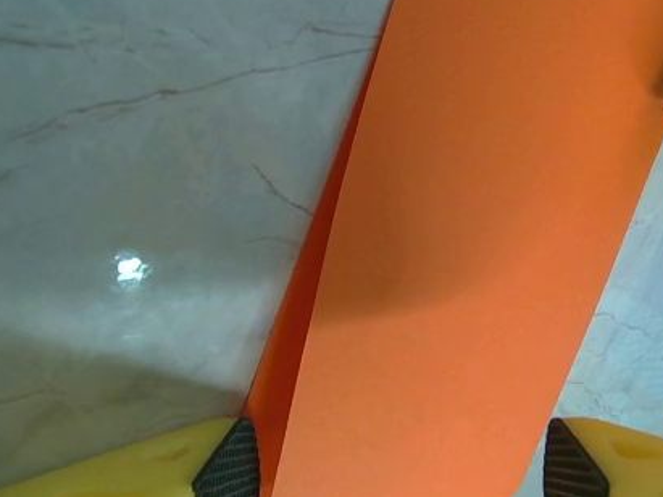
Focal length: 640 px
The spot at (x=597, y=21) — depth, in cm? 10.0 centimeters.
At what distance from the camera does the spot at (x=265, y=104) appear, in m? 0.071 meters.
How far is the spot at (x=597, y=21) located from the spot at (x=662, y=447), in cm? 6.8 centimeters.
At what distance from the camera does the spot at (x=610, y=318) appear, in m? 0.184 meters.
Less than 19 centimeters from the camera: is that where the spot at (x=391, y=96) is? Yep.
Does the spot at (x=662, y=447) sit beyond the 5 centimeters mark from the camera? Yep.
